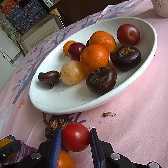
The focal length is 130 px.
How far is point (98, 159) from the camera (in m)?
0.075
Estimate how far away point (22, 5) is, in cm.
111.4
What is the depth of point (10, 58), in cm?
134.4
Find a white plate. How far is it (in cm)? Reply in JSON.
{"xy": [53, 100], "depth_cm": 22.0}
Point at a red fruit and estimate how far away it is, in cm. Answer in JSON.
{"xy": [75, 137], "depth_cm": 11.2}
